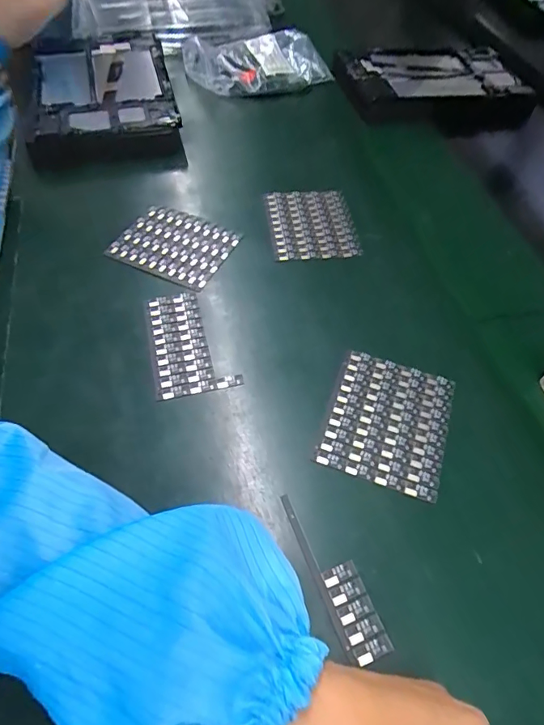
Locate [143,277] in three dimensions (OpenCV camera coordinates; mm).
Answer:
(-111, -73, 405)

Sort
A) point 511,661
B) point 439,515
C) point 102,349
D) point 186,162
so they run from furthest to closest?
point 186,162
point 102,349
point 439,515
point 511,661

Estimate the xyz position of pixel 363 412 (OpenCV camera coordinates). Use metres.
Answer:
(0.065, 0.036, 0.335)

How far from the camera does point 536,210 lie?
48.79 inches

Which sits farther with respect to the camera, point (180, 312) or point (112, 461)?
point (180, 312)

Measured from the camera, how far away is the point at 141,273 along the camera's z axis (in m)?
0.409

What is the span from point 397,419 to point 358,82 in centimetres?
51.6

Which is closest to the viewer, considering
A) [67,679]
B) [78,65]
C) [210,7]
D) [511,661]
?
[67,679]

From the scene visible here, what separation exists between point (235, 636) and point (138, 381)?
0.206 metres

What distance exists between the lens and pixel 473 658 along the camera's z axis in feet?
0.813

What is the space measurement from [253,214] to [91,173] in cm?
21.2

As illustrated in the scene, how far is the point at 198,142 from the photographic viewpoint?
528 mm

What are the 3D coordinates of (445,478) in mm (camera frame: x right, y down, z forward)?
(115, 77, 308)

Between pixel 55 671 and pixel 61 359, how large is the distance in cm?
23.4

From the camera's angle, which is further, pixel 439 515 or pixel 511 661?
pixel 439 515

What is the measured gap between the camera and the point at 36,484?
0.217 m

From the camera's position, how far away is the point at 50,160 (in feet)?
1.754

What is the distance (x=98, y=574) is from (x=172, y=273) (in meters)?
0.273

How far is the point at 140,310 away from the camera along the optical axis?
383mm

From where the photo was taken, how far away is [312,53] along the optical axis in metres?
0.644

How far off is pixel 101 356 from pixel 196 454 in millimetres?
112

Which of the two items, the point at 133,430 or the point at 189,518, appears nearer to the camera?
the point at 189,518

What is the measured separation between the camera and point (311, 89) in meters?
0.629
